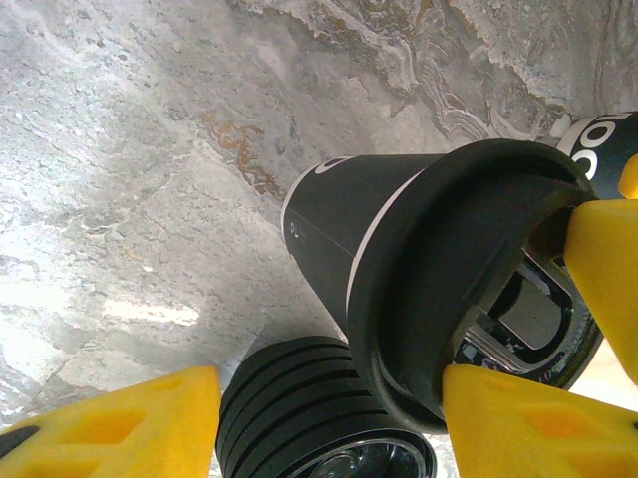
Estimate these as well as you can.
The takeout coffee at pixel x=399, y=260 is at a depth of ninety-three millimetres.
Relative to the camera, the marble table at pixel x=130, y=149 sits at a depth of one hundred sixty millimetres.
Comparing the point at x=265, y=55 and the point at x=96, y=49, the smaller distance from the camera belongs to the point at x=96, y=49.
